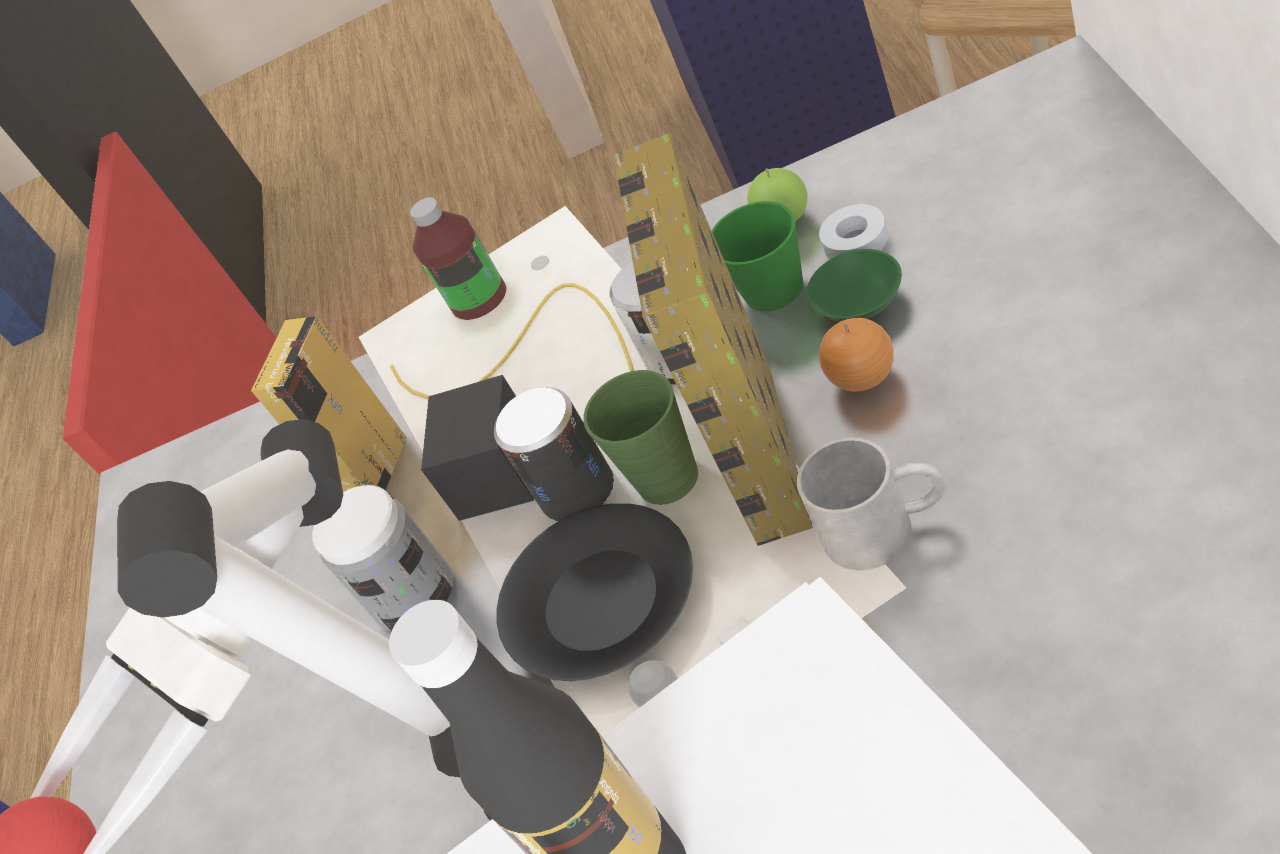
the bottle at pixel x=526, y=747 z distance from camera:
1.9 ft.
camera depth of the point at x=400, y=601:
4.0 ft.
measured depth of the box at pixel x=470, y=450:
4.1 ft.
which farther the cup at pixel x=652, y=452 or the point at x=149, y=620:
The cup at pixel x=652, y=452.
greater camera distance (the point at x=80, y=155, the point at x=374, y=595):
The point at x=80, y=155.
the point at x=626, y=562 distance to camera:
3.9 ft.
